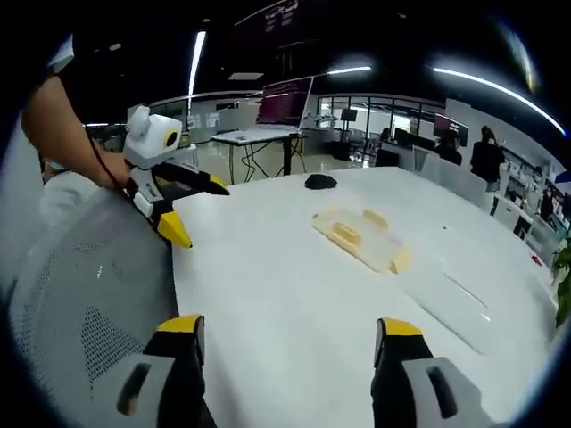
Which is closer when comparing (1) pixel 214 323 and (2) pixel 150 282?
(1) pixel 214 323

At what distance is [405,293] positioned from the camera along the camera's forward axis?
0.22 meters

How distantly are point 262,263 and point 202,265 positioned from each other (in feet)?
0.30

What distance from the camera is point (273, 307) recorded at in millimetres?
210

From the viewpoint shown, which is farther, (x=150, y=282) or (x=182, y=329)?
(x=150, y=282)

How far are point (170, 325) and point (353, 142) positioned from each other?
5524 millimetres

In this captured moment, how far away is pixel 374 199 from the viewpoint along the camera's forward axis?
0.50 metres

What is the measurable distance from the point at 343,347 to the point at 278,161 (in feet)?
13.51

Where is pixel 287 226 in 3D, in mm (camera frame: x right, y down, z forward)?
(2, -3, 364)

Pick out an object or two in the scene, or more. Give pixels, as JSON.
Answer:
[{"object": "container", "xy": [364, 238]}, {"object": "grey mesh chair", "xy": [85, 294]}, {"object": "clear lid", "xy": [451, 290]}]

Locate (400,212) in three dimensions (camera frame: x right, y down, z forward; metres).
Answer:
(0.300, -0.040, 0.432)

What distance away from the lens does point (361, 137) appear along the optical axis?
4.51m

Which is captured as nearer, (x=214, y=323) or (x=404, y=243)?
(x=214, y=323)

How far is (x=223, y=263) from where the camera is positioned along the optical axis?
27.0 cm

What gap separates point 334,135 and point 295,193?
5102 mm

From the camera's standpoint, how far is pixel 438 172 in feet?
2.62

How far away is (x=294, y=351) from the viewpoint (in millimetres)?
161

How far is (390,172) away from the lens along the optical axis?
0.83 m
